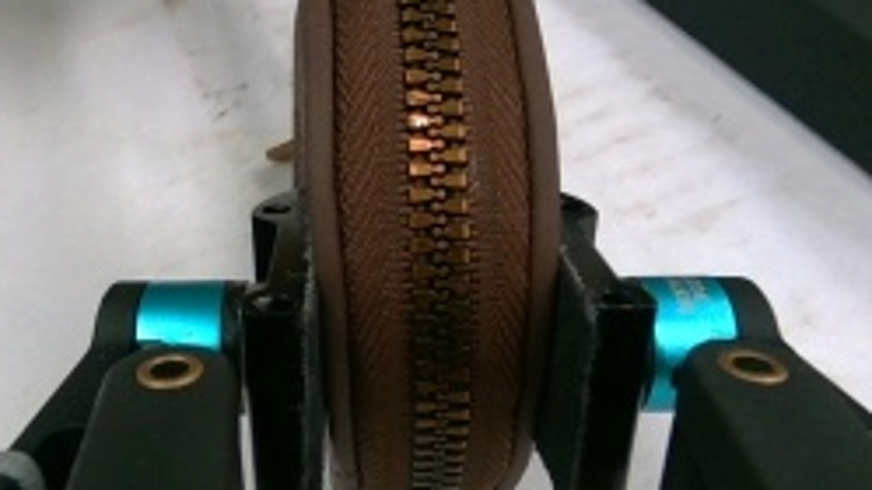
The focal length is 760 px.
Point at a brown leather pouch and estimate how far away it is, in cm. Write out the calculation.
Pixel: (425, 166)
Endpoints: (309, 210), (555, 210)
Apparent span = 555 - 309 = 246 px
Real span ≈ 2.9 cm
Distance = focal length × real span / apparent span = 760 × 2.9 / 246 = 9.0 cm
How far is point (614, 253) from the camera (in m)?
0.18
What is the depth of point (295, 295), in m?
0.09
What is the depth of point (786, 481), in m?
0.06
